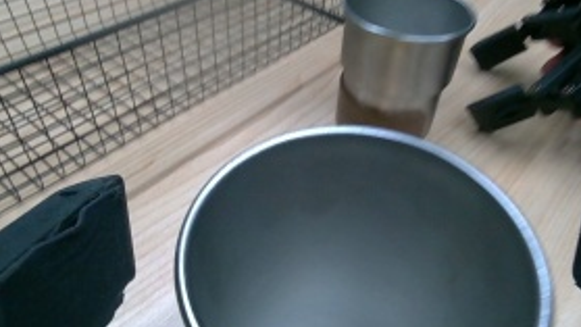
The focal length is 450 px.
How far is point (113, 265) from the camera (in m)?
0.078
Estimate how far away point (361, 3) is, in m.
0.286
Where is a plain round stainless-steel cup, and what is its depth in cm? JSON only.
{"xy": [363, 280], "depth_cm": 16.8}
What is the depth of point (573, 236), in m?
0.256
